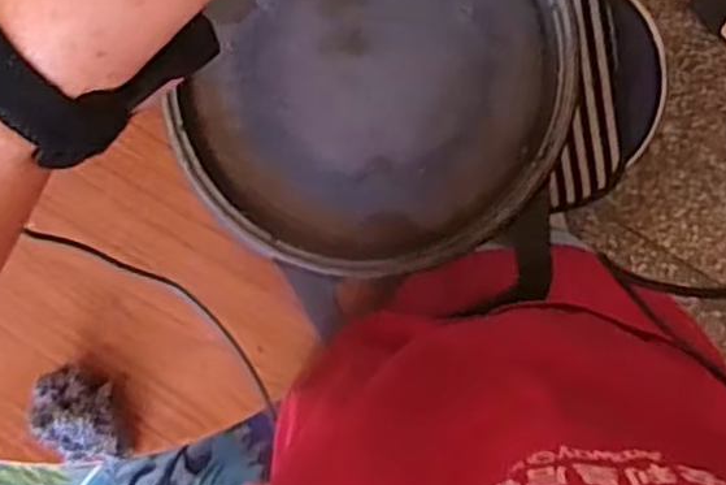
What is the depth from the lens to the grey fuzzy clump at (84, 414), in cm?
75.3
